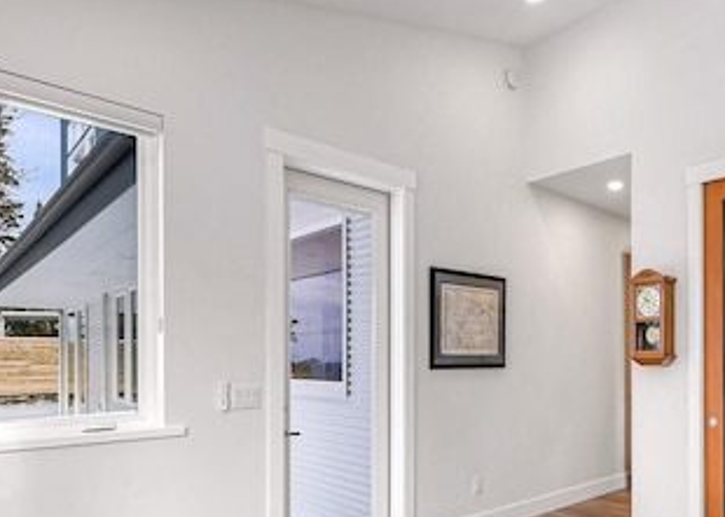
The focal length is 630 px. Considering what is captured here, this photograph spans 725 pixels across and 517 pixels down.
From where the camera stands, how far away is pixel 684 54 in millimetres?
3764

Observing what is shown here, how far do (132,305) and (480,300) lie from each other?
7.12 ft

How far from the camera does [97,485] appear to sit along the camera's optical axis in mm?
2992

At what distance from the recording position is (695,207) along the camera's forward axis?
3.55 m

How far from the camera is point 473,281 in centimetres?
438

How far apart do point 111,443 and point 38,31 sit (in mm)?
1746

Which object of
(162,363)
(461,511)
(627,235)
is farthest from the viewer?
(627,235)

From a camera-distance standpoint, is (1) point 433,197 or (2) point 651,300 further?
(1) point 433,197

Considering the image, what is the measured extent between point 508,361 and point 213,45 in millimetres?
2656

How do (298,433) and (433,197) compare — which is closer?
(298,433)

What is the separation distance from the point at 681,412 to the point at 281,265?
2504 mm

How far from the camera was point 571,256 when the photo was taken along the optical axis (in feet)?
16.6

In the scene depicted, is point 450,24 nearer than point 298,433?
No

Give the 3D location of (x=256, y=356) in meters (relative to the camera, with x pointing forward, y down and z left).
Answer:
(3.47, 0.53, 0.52)

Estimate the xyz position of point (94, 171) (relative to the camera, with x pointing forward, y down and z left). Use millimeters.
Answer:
(3419, -359, 1179)

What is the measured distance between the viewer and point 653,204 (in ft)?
12.5

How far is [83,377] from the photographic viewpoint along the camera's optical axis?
10.5ft

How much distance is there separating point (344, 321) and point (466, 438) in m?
1.18

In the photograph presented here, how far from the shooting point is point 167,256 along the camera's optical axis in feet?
10.8

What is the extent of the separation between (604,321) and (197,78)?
11.9 ft

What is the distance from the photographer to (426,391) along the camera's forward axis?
13.4 ft

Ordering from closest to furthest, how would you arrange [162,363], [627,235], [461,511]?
[162,363] → [461,511] → [627,235]

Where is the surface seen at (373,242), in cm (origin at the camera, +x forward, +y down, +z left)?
(415, -8, -10)
